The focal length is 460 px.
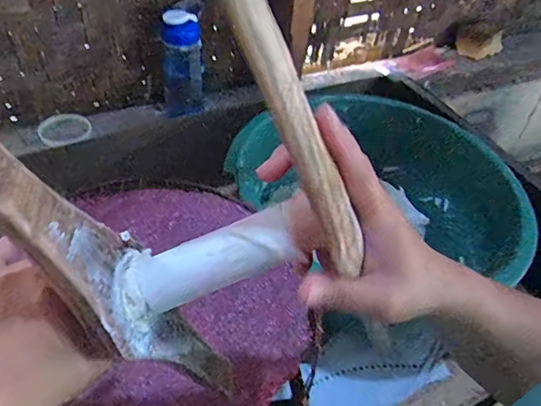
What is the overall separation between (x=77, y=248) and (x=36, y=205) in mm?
29

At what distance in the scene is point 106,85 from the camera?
84.6 centimetres

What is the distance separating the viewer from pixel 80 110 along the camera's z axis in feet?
2.82

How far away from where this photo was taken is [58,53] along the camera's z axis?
0.77 metres

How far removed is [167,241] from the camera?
0.56 metres

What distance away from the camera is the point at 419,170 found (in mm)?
836

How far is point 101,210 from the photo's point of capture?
57.4 cm

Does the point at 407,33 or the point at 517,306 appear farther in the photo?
the point at 407,33

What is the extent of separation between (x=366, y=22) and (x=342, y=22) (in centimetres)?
5.7

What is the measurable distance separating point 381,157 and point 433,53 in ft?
1.36

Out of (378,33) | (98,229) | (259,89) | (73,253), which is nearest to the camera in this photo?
(73,253)

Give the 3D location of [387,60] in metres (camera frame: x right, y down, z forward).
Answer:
(0.276, -0.336, 1.086)

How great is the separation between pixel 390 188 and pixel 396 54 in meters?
0.42

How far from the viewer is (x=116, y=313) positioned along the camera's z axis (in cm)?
24.1

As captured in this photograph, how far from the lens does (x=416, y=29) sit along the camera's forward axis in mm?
1113

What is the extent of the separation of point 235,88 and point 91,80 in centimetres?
27.8

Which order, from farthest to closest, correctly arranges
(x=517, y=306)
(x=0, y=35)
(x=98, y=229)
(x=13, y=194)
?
1. (x=0, y=35)
2. (x=517, y=306)
3. (x=98, y=229)
4. (x=13, y=194)

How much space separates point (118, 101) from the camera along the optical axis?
871mm

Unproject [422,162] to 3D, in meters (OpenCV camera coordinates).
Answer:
(0.271, -0.073, 0.825)

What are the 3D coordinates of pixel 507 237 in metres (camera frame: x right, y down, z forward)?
(0.392, 0.058, 0.761)

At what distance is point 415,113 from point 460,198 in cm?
16.8

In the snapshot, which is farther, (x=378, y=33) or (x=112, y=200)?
(x=378, y=33)

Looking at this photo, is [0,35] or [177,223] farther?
[0,35]
